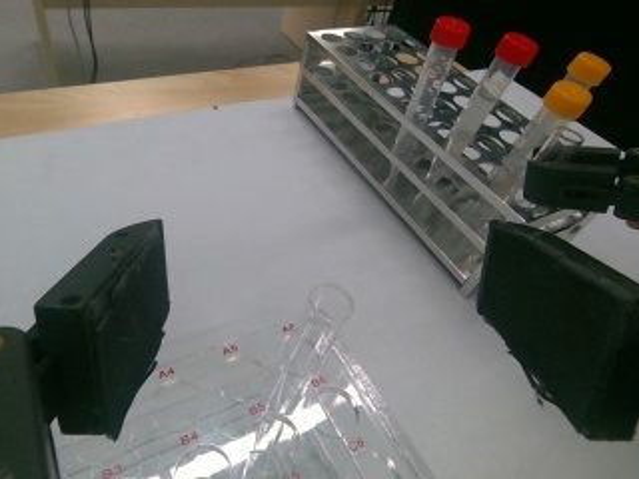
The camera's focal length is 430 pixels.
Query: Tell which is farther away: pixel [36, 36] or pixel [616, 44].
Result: pixel [36, 36]
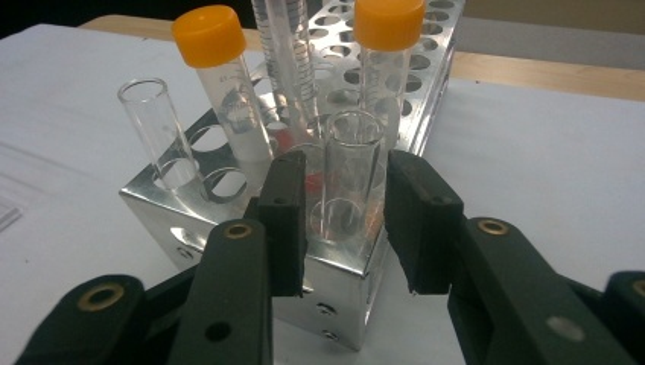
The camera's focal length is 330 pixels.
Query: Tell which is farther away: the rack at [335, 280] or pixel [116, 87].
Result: pixel [116, 87]
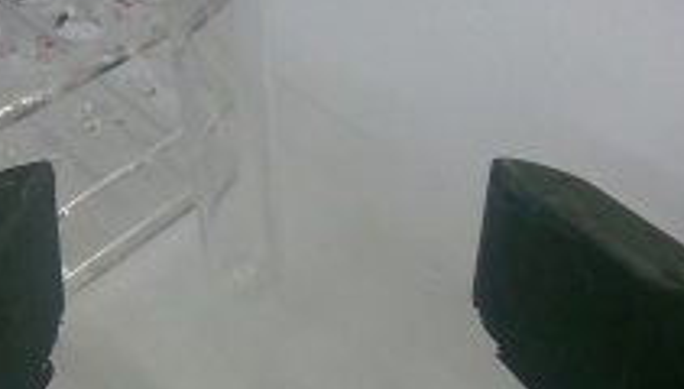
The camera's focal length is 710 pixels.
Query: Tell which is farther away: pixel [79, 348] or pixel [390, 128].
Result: pixel [390, 128]
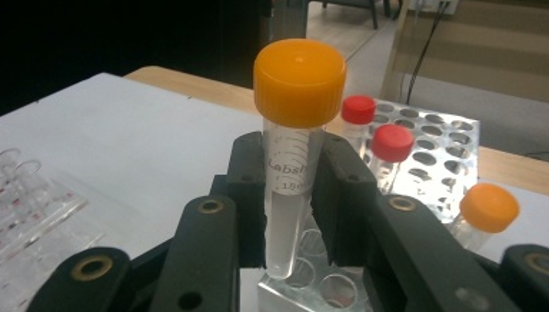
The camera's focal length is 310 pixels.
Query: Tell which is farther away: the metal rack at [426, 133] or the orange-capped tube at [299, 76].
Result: the metal rack
